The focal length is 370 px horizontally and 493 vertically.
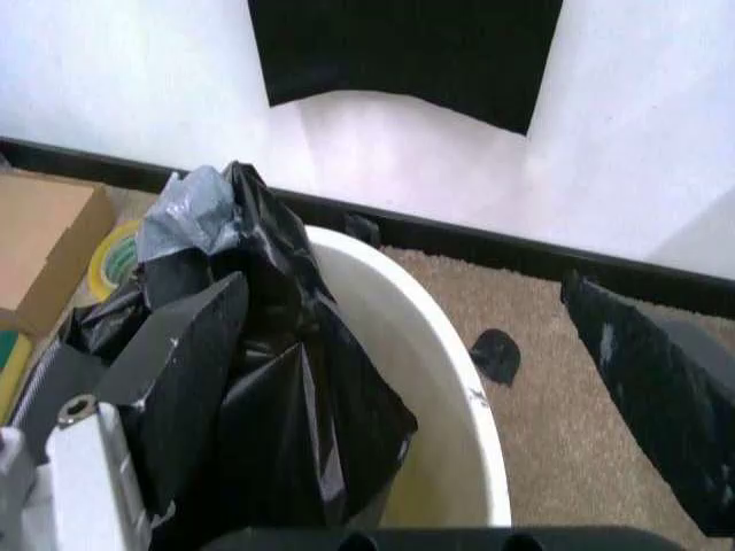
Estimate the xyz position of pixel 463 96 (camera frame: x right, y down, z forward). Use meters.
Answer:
(0.107, -0.146, 0.394)

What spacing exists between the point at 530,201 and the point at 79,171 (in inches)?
30.84

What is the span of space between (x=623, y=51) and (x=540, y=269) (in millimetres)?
243

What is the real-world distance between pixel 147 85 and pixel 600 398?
0.693m

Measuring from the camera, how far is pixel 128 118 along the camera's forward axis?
23.26 inches

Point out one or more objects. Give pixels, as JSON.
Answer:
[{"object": "bag", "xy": [276, 390]}]

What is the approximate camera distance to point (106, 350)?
214 millimetres

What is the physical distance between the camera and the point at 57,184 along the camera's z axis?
0.620m

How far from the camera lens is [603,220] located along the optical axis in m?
0.480

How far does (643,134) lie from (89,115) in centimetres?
78.6

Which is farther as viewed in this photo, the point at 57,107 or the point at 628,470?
the point at 57,107

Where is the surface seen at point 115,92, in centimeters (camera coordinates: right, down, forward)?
(-37.5, -21.5, 56.3)

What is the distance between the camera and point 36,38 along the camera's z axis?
538 mm

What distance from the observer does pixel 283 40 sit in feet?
1.318

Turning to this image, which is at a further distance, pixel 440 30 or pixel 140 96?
pixel 140 96

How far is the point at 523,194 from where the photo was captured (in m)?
0.489

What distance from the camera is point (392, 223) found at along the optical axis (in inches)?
22.73

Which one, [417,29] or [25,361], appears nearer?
[417,29]
